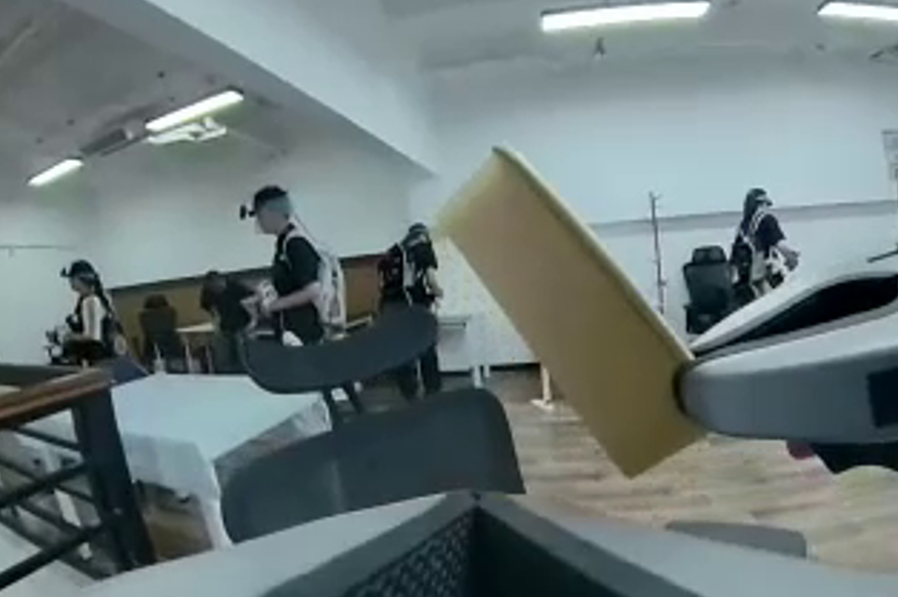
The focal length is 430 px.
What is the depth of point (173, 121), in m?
3.421
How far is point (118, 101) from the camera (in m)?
3.706
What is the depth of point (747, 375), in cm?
11.7
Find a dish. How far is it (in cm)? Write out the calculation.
Location: (570, 315)
Edges: (472, 175), (681, 446)
Size in pixels = sqrt((681 - 472)**2 + (446 - 175)**2) = 342 px
Real size ~ 13.9 cm
Depth = focal length * real size / size in pixels = 430 * 13.9 / 342 = 17.5 cm
